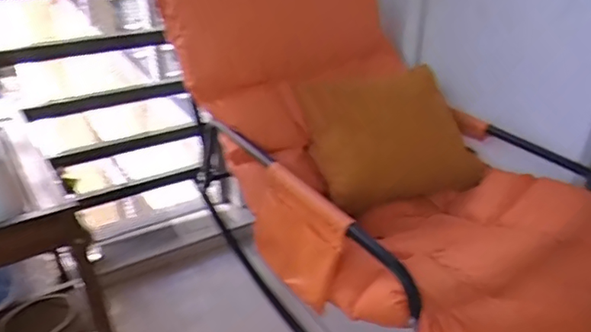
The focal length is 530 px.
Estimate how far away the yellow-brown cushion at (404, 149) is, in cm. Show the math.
Endpoints: (312, 158), (480, 121)
Real span ≈ 44.1 cm
Span in the image = √((480 - 312)² + (158 - 121)²) = 172 px
Distance from the camera = focal length × real span / span in the image = 530 × 44.1 / 172 = 135.9 cm
